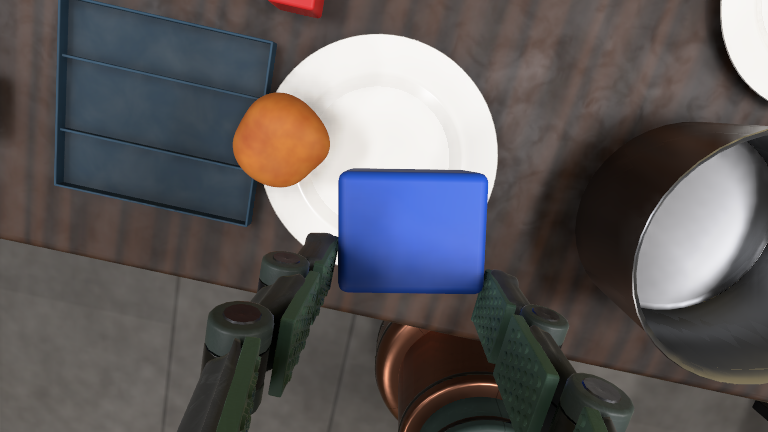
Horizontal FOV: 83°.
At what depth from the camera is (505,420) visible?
923mm

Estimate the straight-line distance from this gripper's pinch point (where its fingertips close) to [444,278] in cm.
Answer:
1.9

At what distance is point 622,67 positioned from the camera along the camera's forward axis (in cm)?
49.4

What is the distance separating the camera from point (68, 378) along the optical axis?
1.564 m

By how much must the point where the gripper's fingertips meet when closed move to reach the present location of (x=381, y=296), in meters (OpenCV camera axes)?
(-0.012, 0.074, 0.408)

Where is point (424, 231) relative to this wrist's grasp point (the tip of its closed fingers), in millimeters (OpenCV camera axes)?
(7, -26, 6)

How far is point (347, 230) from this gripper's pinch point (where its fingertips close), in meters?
0.036

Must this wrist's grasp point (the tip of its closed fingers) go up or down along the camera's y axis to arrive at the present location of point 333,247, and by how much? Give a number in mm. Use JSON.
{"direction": "up", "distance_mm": 20}

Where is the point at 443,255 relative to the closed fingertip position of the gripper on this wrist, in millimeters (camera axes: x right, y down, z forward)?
(15, -16, 7)

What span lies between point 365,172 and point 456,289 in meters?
0.060

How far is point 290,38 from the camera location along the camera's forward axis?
498 mm

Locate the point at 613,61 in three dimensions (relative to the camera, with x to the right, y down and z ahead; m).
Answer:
(0.259, -0.175, 0.493)

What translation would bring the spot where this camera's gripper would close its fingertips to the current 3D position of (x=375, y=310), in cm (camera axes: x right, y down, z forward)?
(-2.0, 9.4, 41.3)

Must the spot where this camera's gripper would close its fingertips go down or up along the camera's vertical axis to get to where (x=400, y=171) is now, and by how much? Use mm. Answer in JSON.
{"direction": "up", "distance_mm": 50}

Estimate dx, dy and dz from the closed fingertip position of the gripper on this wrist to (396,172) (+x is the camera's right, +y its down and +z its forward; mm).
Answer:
(-4, -49, 5)

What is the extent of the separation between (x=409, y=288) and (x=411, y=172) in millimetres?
47

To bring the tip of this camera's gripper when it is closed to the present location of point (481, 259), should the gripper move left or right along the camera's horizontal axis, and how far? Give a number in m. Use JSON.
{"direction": "right", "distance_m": 0.030}

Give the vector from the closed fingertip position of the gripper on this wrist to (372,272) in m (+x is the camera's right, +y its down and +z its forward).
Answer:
(-0.014, -0.009, 0.008)

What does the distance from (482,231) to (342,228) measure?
0.183 ft

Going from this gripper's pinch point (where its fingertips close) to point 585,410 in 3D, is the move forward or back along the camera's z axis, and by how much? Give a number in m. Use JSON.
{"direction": "back", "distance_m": 0.065}
